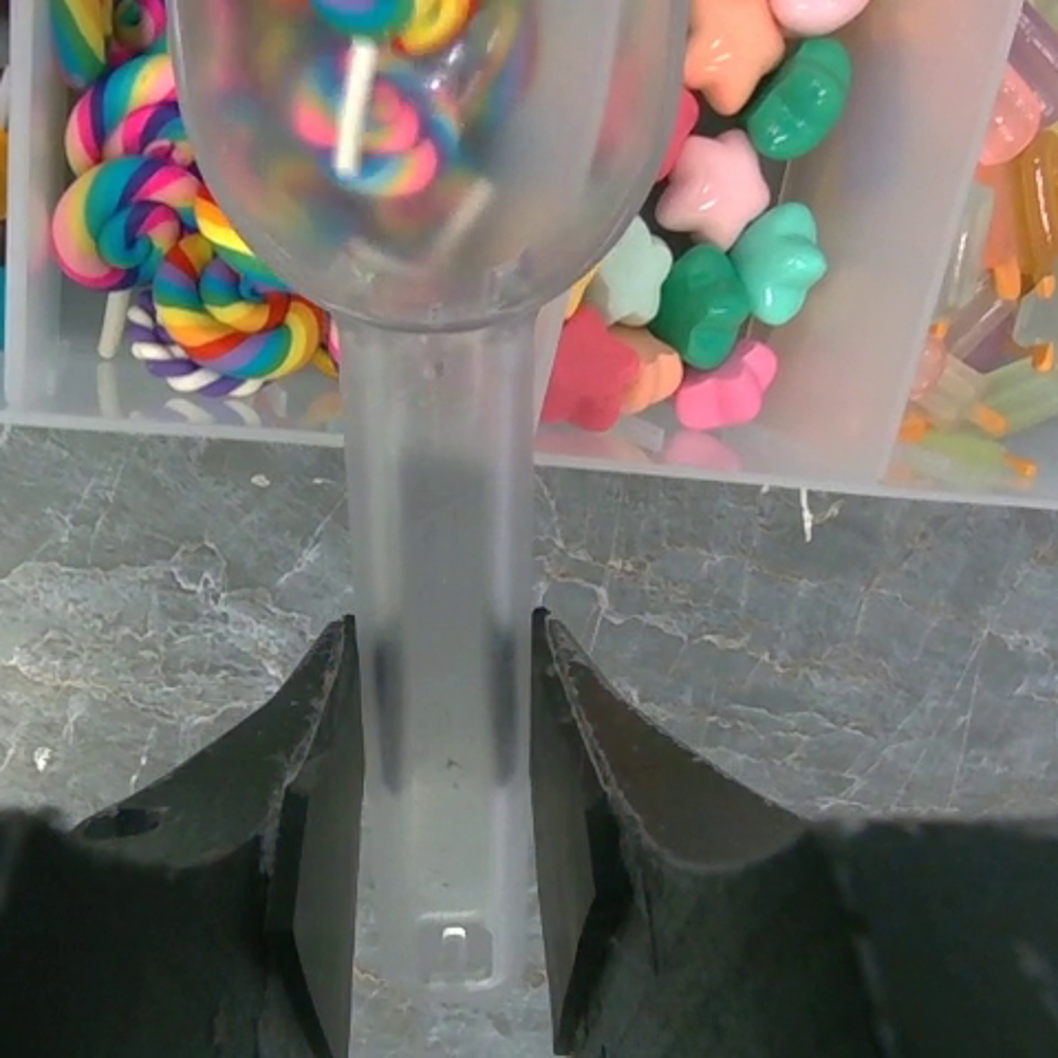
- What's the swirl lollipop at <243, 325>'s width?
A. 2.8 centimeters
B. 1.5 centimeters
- B.
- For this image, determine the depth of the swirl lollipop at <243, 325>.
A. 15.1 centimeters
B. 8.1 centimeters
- A.
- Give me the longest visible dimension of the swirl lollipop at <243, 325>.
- 2.7 centimeters.
